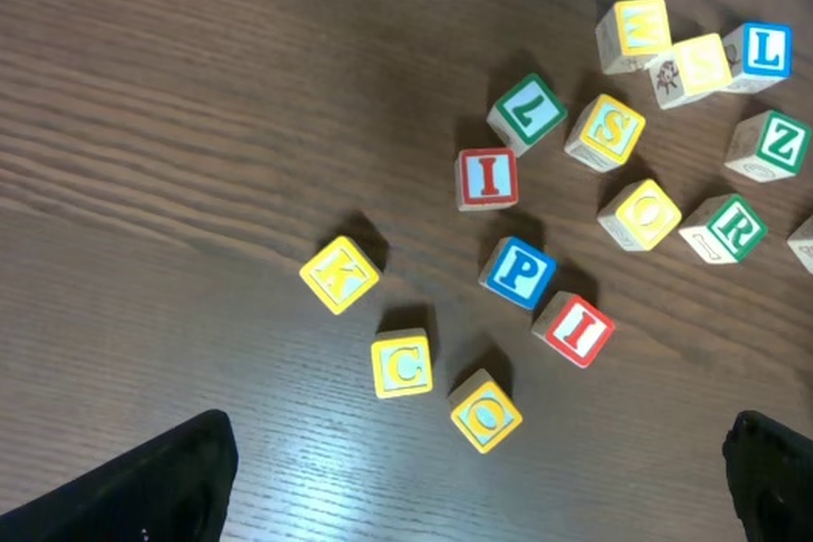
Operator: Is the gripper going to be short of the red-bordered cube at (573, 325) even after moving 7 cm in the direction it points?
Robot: Yes.
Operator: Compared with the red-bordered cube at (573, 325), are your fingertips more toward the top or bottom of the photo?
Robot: Bottom.
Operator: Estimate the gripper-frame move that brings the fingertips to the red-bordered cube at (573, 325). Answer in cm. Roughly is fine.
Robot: 5 right, 8 down and 16 forward
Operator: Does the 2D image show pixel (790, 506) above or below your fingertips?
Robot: Below.
